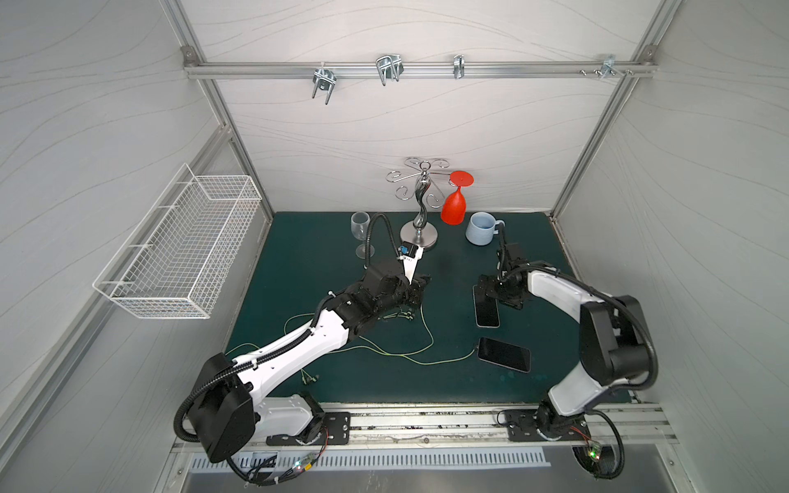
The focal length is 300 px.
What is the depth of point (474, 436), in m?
0.742
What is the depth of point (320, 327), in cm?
52.0
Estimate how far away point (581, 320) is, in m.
0.502
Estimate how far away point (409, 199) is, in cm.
89.2
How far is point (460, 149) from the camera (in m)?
1.035
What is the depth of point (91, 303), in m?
0.536
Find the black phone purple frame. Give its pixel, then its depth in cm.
(493, 351), 106.2 cm
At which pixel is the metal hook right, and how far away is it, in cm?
(608, 65), 78.0 cm
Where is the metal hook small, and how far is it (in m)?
(458, 70), 0.796 m
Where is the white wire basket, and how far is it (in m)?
(178, 261), 0.697 m
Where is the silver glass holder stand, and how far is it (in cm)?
(420, 181), 94.7 cm
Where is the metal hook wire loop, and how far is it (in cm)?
(388, 67), 78.6 cm
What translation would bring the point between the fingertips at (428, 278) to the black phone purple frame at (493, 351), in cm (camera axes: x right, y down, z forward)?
25.5, 29.4, 29.1
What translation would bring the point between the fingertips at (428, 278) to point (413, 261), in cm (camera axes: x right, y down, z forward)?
-4.3, -4.9, -9.0
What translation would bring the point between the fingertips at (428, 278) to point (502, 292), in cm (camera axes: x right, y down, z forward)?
20.6, 4.3, 4.8
